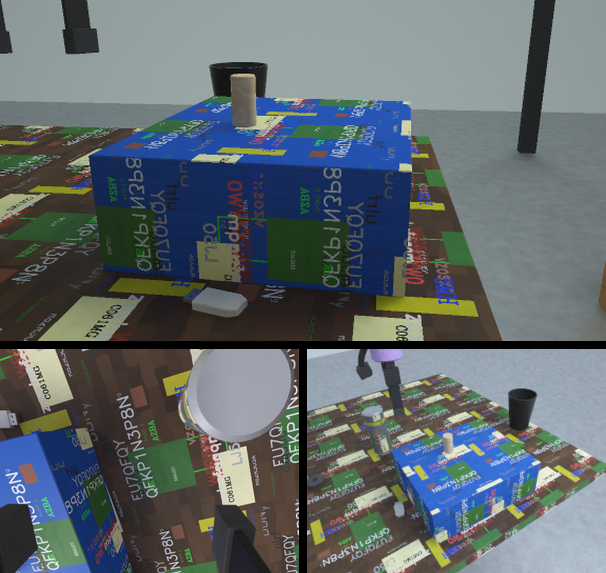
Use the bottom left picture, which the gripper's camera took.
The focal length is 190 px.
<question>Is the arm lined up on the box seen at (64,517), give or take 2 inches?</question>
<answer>No</answer>
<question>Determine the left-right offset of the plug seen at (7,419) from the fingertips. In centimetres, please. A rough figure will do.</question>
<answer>I'd say 17 centimetres to the left.</answer>
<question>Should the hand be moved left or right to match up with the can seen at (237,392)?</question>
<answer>I'd say right.</answer>
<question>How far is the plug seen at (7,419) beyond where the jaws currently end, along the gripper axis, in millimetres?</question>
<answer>Around 156 millimetres forward.</answer>
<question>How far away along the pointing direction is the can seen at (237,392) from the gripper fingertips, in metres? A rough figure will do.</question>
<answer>It's 0.02 metres.</answer>
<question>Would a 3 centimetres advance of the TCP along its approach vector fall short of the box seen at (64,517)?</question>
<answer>Yes</answer>
